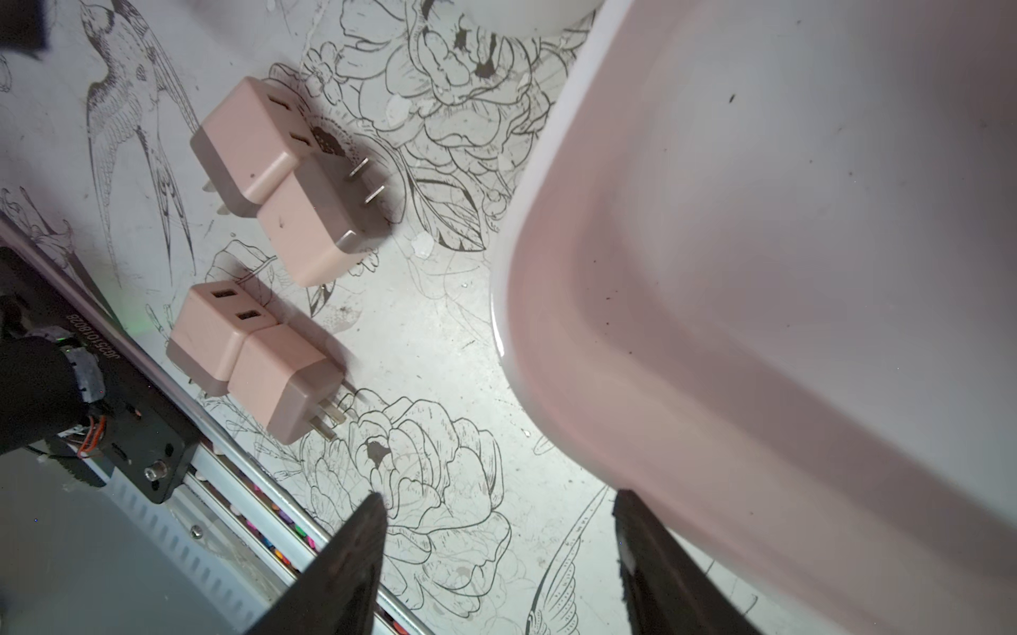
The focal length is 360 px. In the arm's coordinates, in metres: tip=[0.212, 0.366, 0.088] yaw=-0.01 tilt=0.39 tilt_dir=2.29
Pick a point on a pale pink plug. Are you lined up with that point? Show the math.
Pale pink plug: at (284, 382)
Spot straight below the gripper: (547, 396)
Gap right in the picture ≈ -0.126 m
Gap up in the picture ≈ 0.003 m
Picture right, in the arm's axes = (cos(yaw), sin(yaw)) = (cos(-0.01), sin(-0.01)) = (1.000, -0.010)
Picture up, in the arm's axes = (-sin(yaw), cos(yaw)) = (0.010, 1.000)
Move = gap right * picture right + gap up * picture up = -0.126 * (1.000, -0.010) + 0.003 * (0.010, 1.000) = (-0.126, 0.004) m
New position = tip + move = (0.212, 0.366) + (-0.126, 0.004) = (0.086, 0.370) m
Length of the move = sqrt((-0.126)^2 + 0.004^2) = 0.126 m
Lined up (within 0.02 m)? 0.126 >= 0.02, so no
